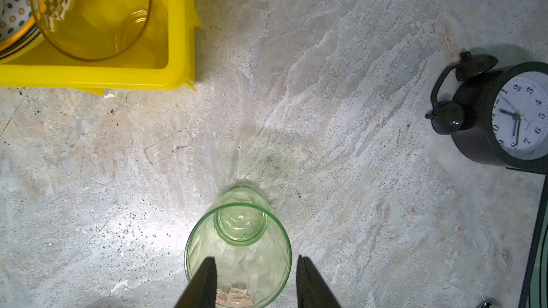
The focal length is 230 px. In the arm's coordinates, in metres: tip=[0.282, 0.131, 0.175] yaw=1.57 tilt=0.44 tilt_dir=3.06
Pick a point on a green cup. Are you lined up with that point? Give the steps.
Green cup: at (238, 233)
Where the gripper would land: (247, 181)
Offset right in the picture ~ -0.011 m
Offset up in the picture ~ -0.055 m
Picture right, in the arm's axes = (cos(yaw), sin(yaw)) = (cos(1.57), sin(1.57)) = (0.001, 1.000)
Picture up, in the arm's axes = (-sin(yaw), cos(yaw)) = (-1.000, 0.001)
Move = offset right * picture right + offset up * picture up = -0.011 * (0.001, 1.000) + (-0.055) * (-1.000, 0.001) = (0.055, -0.011) m
Goal = tip + move = (0.282, 0.131) + (0.055, -0.011) = (0.337, 0.120) m
Distance to move = sqrt(0.055**2 + (-0.011)**2) = 0.056 m
Lined up (within 0.02 m)? 0.056 >= 0.02, so no
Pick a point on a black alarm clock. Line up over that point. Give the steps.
Black alarm clock: at (503, 118)
Where the gripper would land: (247, 181)
Offset right in the picture ~ 0.265 m
Offset up in the picture ~ 0.066 m
Picture right, in the arm's axes = (cos(yaw), sin(yaw)) = (cos(1.57), sin(1.57)) = (0.001, 1.000)
Picture up, in the arm's axes = (-sin(yaw), cos(yaw)) = (-1.000, 0.001)
Move = offset right * picture right + offset up * picture up = 0.265 * (0.001, 1.000) + 0.066 * (-1.000, 0.001) = (-0.066, 0.265) m
Goal = tip + move = (0.282, 0.131) + (-0.066, 0.265) = (0.216, 0.396) m
Distance to move = sqrt((-0.066)**2 + 0.265**2) = 0.273 m
Lined up before moving (within 0.02 m)? 0.273 >= 0.02, so no
